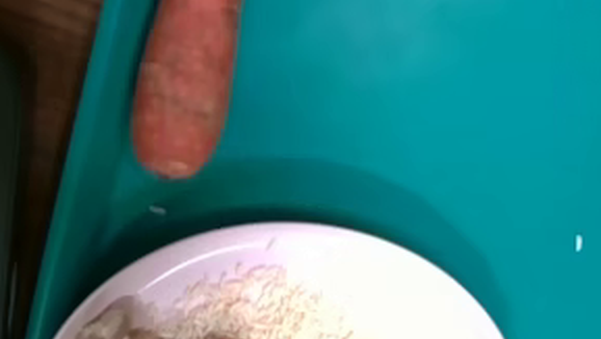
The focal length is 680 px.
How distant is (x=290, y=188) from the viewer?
24.0cm

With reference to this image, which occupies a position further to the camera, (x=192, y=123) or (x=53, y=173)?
(x=53, y=173)

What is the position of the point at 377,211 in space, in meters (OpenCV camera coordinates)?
(0.028, 0.015, 0.246)

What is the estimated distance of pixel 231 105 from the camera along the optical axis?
231mm

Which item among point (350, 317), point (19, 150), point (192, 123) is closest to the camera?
point (192, 123)

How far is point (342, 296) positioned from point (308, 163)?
0.165ft

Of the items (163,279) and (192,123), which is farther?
(163,279)

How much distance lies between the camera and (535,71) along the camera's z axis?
0.24 meters

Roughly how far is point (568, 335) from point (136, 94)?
190 millimetres

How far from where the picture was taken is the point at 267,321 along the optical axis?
9.57 inches

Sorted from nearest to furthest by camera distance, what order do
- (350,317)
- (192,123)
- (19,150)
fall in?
(192,123)
(19,150)
(350,317)

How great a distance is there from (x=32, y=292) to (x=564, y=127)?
0.20 m

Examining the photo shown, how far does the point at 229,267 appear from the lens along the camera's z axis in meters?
0.24

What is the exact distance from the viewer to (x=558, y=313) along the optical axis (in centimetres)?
26.3

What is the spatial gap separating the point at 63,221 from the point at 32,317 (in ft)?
0.12

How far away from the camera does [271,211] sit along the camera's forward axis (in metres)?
0.24

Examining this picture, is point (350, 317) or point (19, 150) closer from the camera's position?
point (19, 150)

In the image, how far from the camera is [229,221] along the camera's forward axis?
242mm

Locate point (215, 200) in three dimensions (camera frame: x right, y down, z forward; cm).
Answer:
(-3.0, 1.1, 23.9)

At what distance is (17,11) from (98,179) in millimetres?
60

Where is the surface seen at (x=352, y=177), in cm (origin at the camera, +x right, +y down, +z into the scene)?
(1.8, 0.3, 24.1)

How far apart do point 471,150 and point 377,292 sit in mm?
61

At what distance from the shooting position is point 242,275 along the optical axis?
0.782ft
